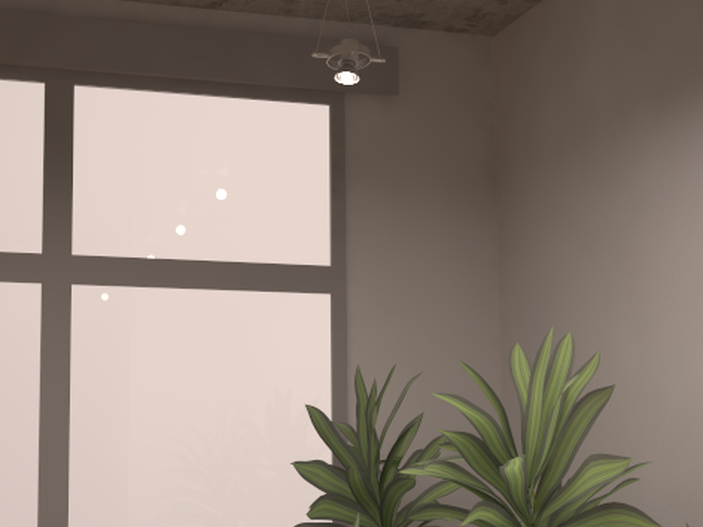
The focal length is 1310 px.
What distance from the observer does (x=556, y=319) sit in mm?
4471

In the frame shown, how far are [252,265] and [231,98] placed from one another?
599mm

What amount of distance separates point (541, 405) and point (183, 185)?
1.90m

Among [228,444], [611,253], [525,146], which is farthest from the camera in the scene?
[525,146]

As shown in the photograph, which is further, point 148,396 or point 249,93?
point 249,93

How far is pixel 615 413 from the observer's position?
4079 millimetres

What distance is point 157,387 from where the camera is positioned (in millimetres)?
4419

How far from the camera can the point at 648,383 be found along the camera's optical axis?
3.91 metres

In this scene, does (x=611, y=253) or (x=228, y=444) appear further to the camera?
(x=228, y=444)

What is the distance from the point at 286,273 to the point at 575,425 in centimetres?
172

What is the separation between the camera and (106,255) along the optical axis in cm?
443

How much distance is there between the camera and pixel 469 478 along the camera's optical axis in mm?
3100

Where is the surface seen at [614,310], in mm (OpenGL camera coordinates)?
(810, -148, -4117)

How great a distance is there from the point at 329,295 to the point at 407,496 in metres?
0.77

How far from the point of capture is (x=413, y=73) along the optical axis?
492cm

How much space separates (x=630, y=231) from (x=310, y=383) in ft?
4.08

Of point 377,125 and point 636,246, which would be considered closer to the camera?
point 636,246

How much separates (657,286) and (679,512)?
657 mm

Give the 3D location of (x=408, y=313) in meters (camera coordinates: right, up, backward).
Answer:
(0.21, -0.18, -4.77)

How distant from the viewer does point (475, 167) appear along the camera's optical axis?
495 cm

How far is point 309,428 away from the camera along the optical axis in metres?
4.57

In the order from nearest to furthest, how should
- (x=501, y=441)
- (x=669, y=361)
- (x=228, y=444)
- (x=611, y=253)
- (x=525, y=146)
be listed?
(x=501, y=441) < (x=669, y=361) < (x=611, y=253) < (x=228, y=444) < (x=525, y=146)

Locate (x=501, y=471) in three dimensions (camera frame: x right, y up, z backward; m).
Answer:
(0.34, -0.47, -2.96)
